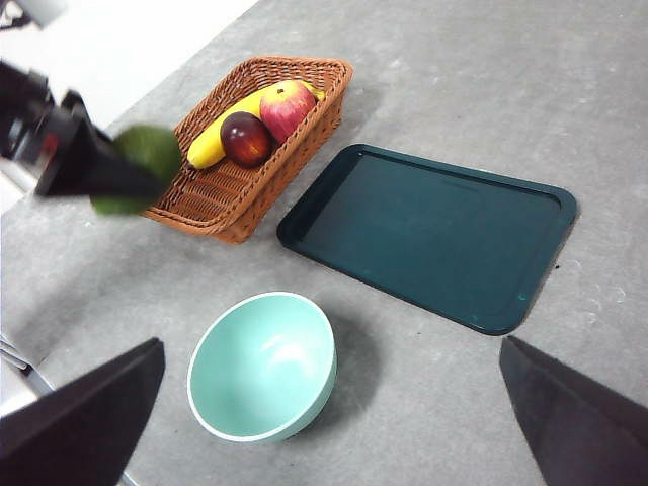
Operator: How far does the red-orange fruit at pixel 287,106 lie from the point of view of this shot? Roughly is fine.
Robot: 53 cm
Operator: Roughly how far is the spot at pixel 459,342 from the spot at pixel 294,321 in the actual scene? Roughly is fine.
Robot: 14 cm
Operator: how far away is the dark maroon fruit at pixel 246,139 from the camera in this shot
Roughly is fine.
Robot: 54 cm
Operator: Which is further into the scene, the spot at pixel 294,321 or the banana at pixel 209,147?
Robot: the banana at pixel 209,147
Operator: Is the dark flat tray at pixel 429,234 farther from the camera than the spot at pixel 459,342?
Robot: yep
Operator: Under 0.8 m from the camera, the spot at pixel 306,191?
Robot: yep
